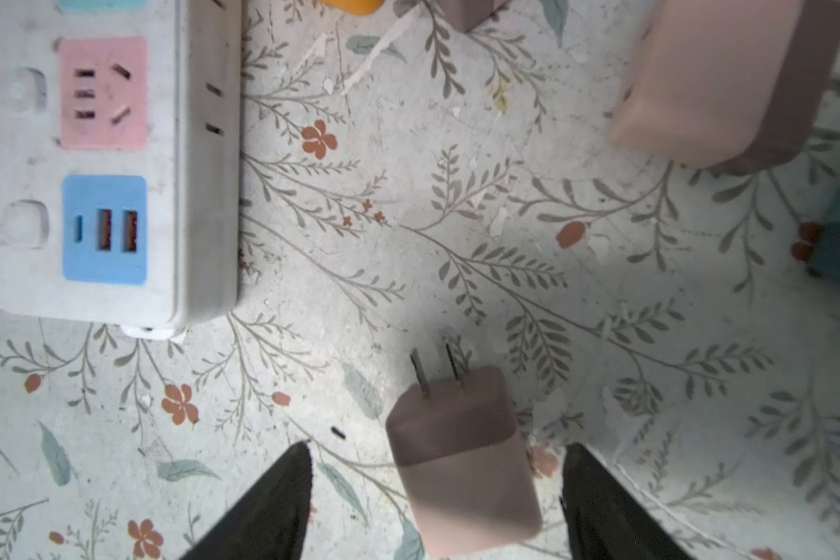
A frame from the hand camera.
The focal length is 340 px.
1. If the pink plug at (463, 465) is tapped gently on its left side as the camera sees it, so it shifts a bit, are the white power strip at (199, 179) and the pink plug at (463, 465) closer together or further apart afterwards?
Further apart
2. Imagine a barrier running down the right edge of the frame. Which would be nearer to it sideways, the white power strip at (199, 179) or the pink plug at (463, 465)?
The pink plug
